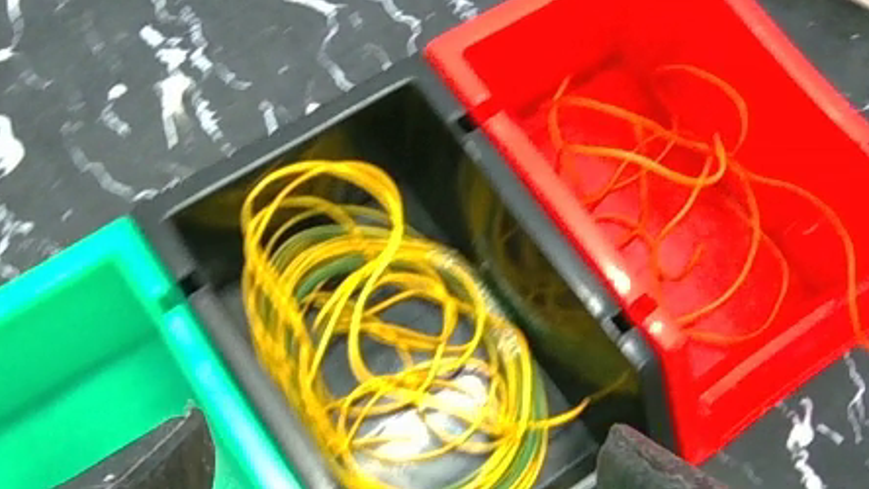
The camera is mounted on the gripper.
With the camera held level facing south, which way from centre lies the green plastic bin at pixel (x=2, y=398), east or west? Format: JSON

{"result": "east"}

Of the right or left border of the picture, which does the red plastic bin at pixel (x=648, y=10) sit nearer to? Format: JSON

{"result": "right"}

